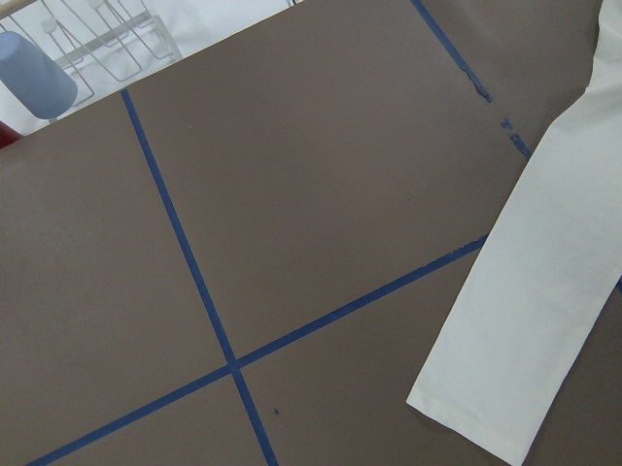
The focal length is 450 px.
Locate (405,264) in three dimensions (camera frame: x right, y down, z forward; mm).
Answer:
(104, 32, 500)

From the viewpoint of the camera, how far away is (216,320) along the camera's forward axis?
1.666ft

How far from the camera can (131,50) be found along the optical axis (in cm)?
72.0

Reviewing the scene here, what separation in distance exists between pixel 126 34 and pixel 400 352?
631 mm

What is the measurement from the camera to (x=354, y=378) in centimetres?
47.3

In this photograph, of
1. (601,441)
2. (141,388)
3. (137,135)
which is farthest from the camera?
(137,135)

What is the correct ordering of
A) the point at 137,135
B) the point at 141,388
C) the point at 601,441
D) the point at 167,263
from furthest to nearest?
the point at 137,135 → the point at 167,263 → the point at 141,388 → the point at 601,441

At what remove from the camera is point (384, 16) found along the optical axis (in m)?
0.595

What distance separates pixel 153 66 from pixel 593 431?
0.752 meters

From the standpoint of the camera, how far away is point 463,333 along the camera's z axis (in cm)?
47.2

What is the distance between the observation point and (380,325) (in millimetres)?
485

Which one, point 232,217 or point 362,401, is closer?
point 362,401

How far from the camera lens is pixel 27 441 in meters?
0.495

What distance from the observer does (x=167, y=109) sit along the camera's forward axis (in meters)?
0.595

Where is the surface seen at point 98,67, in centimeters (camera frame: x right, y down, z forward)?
(-33.9, -26.9, 71.9)

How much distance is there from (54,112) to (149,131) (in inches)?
7.20

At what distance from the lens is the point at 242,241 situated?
0.531 meters

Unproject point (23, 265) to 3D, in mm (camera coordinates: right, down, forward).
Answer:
(-355, 37, 556)

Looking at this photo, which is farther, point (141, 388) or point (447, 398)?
point (141, 388)

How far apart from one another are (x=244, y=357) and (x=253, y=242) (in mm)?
131

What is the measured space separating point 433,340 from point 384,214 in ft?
0.489

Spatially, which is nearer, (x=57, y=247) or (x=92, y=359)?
(x=92, y=359)

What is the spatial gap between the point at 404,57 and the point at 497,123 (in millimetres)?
143
